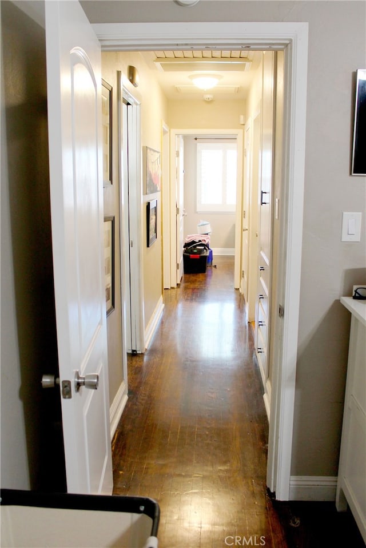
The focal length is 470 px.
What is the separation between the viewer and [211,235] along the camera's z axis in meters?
8.99

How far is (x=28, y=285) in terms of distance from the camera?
1399mm

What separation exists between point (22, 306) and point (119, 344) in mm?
1688

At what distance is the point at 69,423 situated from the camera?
1.25 meters

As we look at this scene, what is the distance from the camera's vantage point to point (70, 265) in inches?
48.6

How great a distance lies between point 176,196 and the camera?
6.33m

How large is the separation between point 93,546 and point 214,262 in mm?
7426

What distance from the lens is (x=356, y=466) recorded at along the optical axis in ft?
6.07

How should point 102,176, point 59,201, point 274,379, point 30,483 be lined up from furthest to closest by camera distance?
point 274,379, point 102,176, point 30,483, point 59,201

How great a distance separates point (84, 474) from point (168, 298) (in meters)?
4.43

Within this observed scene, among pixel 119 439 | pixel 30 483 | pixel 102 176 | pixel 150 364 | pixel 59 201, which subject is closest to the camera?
pixel 59 201

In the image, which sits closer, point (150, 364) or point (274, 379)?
point (274, 379)

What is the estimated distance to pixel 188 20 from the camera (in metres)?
1.79

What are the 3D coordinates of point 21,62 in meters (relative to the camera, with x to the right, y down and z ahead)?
(-0.45, -0.59, 1.30)

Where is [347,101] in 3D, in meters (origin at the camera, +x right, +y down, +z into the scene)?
(0.66, -0.69, 1.86)

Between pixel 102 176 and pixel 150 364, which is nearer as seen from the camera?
pixel 102 176

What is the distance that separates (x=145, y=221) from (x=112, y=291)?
1.46 meters

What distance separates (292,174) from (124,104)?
2.11 meters

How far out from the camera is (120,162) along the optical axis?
292cm

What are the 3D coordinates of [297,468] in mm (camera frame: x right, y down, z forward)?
(528, 897, 2145)

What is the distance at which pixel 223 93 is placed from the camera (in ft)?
18.4

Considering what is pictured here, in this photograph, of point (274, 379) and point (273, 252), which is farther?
point (273, 252)

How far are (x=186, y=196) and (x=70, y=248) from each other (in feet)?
25.6
